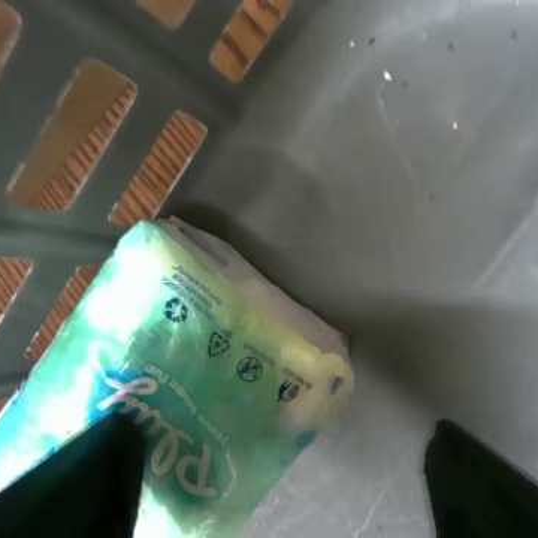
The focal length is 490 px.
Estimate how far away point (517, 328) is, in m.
0.104
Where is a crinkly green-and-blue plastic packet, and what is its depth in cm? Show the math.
Position in the image: (187, 348)
Edge pixels: (49, 347), (263, 496)
Size in the image = sqrt((263 - 49)^2 + (496 - 347)^2) = 261 px
Actual size: about 5.0 cm
Depth = focal length * actual size / size in the image = 490 * 5.0 / 261 = 9.4 cm
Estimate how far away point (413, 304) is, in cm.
11.0
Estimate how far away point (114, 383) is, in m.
0.088
